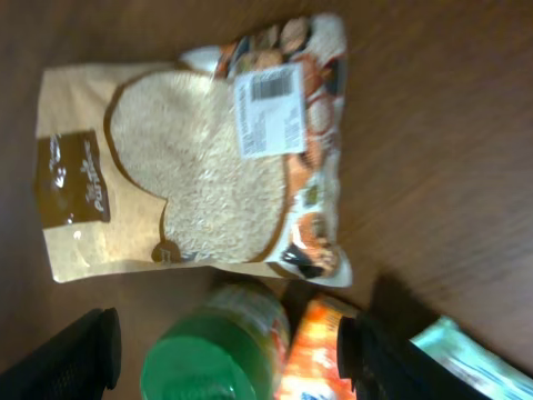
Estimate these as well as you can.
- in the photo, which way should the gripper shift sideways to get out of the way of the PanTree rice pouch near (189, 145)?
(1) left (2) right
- 2
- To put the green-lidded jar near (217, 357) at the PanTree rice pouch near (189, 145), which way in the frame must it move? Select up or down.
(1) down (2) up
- 2
